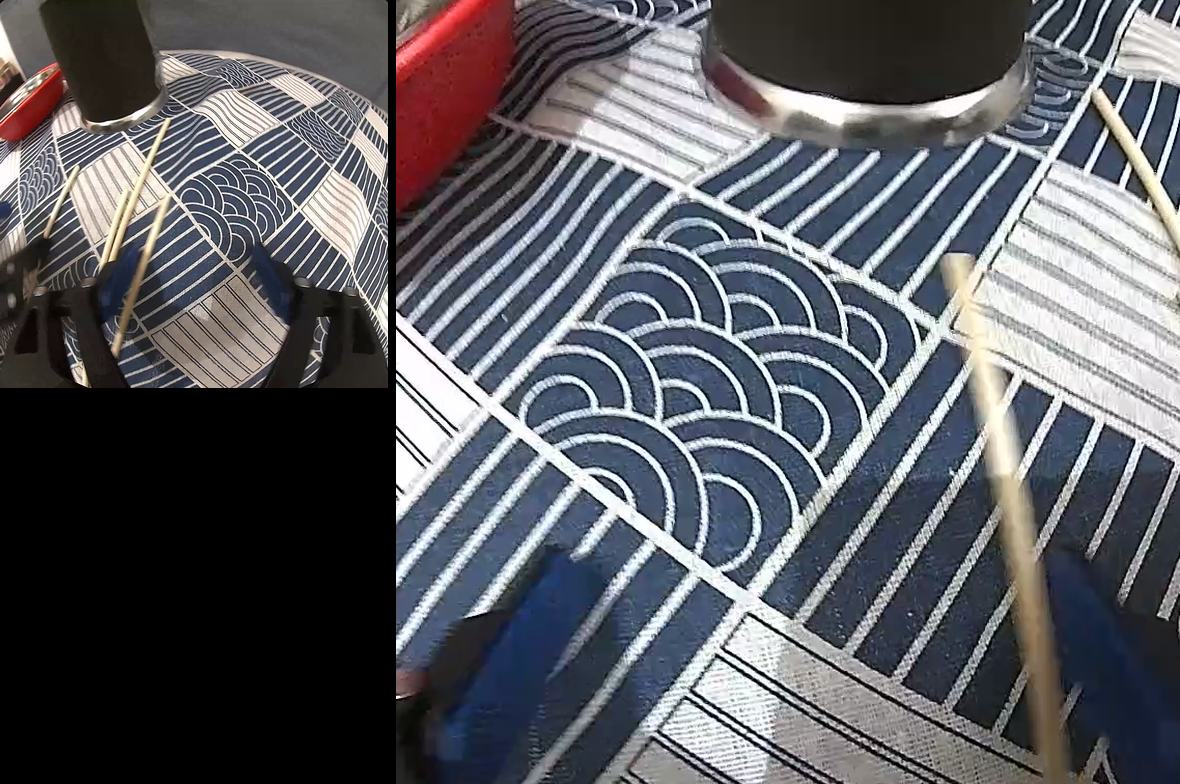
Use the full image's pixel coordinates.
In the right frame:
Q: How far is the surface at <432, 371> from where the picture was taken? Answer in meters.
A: 0.145 m.
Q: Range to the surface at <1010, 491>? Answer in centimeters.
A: 12.6 cm.
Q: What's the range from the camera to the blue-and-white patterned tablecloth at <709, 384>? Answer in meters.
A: 0.140 m.
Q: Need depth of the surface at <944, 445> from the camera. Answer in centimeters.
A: 13.1 cm.
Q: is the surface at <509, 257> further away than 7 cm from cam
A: Yes.
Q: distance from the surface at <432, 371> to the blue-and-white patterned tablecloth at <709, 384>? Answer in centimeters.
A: 7.3 cm.
